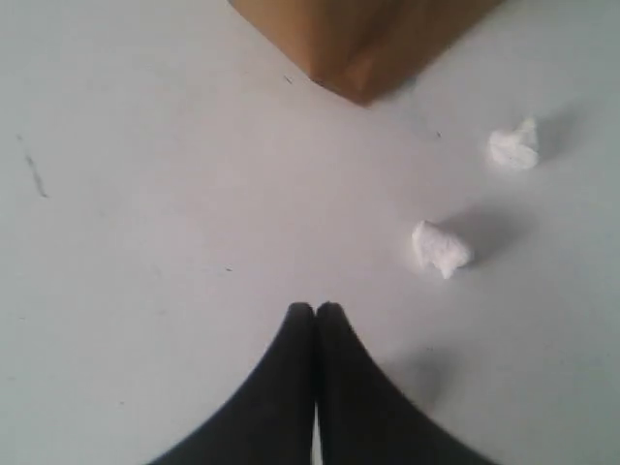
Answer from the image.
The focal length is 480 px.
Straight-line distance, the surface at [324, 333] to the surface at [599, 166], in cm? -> About 22.1 cm
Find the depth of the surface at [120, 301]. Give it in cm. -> About 24.3 cm
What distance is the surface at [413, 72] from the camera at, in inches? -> About 10.8 in
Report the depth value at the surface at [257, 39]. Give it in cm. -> About 30.1 cm
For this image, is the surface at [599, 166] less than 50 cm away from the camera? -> Yes
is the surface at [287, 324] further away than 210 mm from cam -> No
